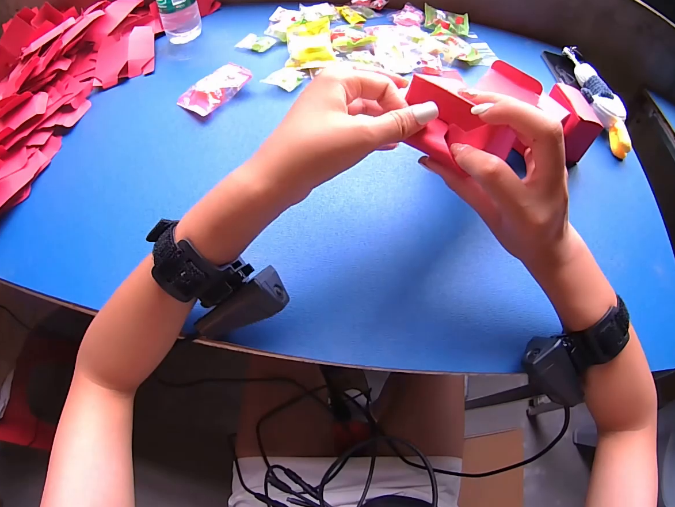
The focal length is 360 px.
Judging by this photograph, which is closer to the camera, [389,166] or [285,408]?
[389,166]

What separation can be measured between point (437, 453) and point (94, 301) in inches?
20.48

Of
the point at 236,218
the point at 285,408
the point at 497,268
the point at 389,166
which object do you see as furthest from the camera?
the point at 285,408

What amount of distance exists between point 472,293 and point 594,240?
0.591 feet

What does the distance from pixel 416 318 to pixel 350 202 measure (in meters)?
0.124

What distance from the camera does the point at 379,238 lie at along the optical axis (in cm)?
31.5

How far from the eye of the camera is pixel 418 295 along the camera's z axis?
0.292 m

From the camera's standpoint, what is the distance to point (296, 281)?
293 millimetres

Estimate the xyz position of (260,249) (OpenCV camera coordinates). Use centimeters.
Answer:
(-6.7, -0.3, 30.5)

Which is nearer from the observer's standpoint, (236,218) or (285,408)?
(236,218)

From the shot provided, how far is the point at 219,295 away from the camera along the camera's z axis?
9.17 inches

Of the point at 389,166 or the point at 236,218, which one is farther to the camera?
the point at 389,166

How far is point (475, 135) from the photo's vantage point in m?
0.200

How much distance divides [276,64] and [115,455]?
48.4 centimetres

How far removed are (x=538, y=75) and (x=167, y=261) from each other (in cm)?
58.7

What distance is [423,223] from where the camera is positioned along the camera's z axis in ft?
1.060

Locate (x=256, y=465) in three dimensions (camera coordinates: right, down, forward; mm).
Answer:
(-120, 329, 468)

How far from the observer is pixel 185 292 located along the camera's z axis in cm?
20.9

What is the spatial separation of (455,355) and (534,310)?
0.090 meters

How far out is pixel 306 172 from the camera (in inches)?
7.58

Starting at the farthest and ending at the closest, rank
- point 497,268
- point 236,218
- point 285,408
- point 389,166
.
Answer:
point 285,408 → point 389,166 → point 497,268 → point 236,218

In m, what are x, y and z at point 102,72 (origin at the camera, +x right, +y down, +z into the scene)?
(-0.367, -0.282, 0.414)

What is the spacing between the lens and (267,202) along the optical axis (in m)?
0.197
